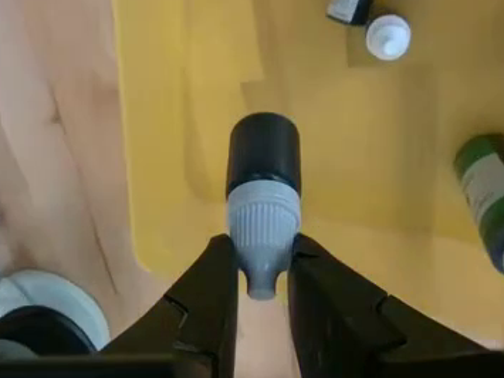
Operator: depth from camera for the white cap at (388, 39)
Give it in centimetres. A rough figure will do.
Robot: 19 centimetres.
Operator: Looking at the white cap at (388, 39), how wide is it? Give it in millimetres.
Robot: 17 millimetres.
